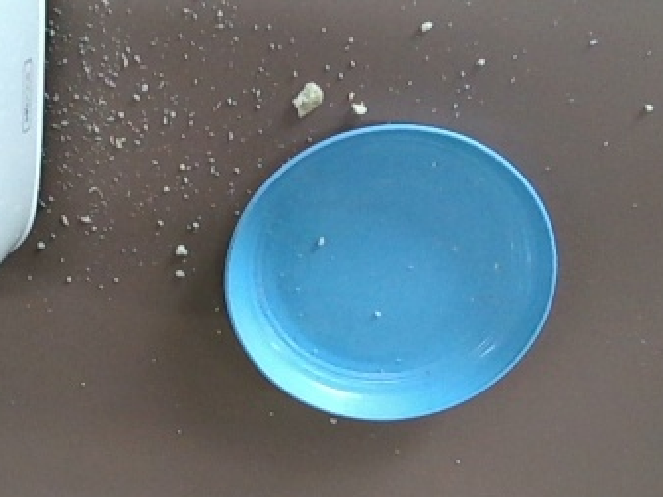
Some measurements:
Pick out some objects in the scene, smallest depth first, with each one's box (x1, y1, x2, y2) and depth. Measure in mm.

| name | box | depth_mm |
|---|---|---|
| bread crumb | [292, 83, 324, 118] | 433 |
| blue plate | [225, 124, 556, 420] | 477 |

